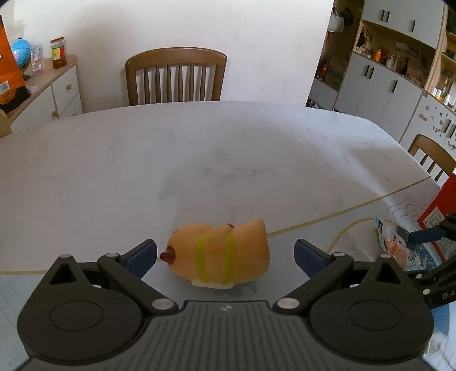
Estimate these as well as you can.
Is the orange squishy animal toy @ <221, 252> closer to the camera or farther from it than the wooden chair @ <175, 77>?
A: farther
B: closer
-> B
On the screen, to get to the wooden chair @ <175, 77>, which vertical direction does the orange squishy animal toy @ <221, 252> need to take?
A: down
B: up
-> B
